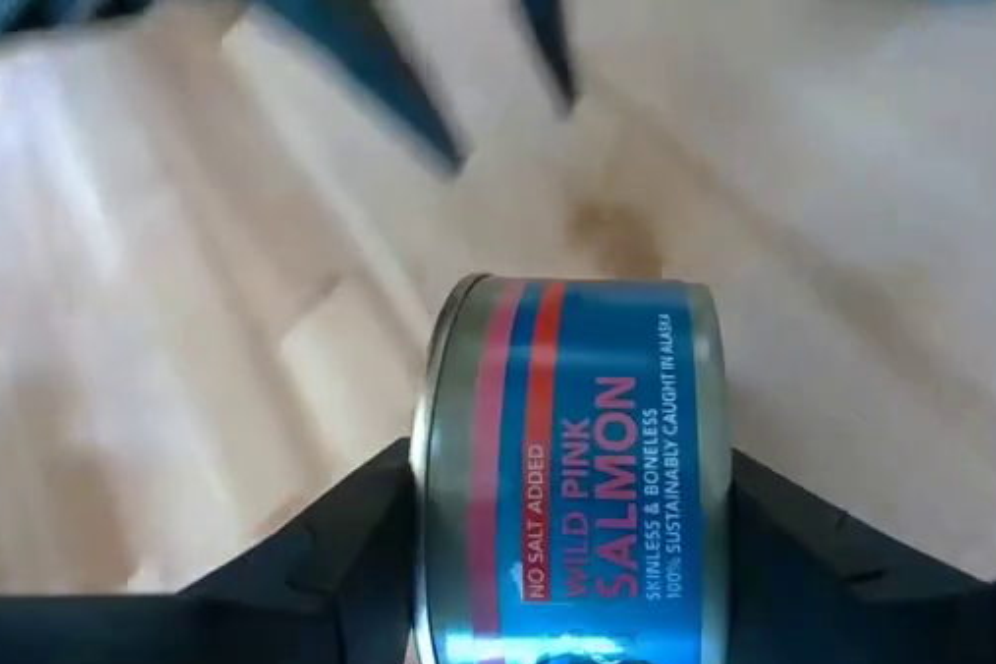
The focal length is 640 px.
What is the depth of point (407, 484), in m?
0.086
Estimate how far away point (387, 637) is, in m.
0.076
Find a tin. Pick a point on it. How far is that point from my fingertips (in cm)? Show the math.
Where the fingertips would meet: at (552, 470), depth ~ 11.0 cm
Tin: at (570, 442), depth ~ 8.2 cm
Forward = object depth - fingertip depth = 8.2 - 11.0 = -2.8 cm
Right of the fingertips ~ 0.0 cm
Down from the fingertips ~ -0.8 cm
Distance = sqrt(forward**2 + right**2 + down**2) = sqrt((-2.8)**2 + 0.0**2 + (-0.8)**2) = 2.9 cm
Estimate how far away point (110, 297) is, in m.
0.265
